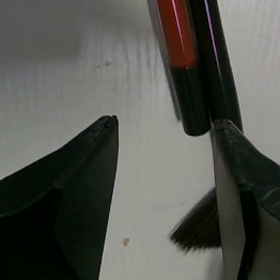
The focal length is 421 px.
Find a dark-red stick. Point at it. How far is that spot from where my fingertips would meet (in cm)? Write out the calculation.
Where the fingertips would meet: pixel (163, 127), depth ≈ 14.9 cm
Dark-red stick: pixel (167, 1), depth ≈ 16.1 cm
Forward = object depth - fingertip depth = 16.1 - 14.9 = 1.2 cm
Right of the fingertips ≈ 0.1 cm
Down from the fingertips ≈ -4.7 cm
Distance = √(forward² + right² + down²) = √(1.2² + 0.1² + (-4.7)²) = 4.9 cm
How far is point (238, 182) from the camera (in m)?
0.088
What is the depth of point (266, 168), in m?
0.096
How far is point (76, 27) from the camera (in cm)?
16.6
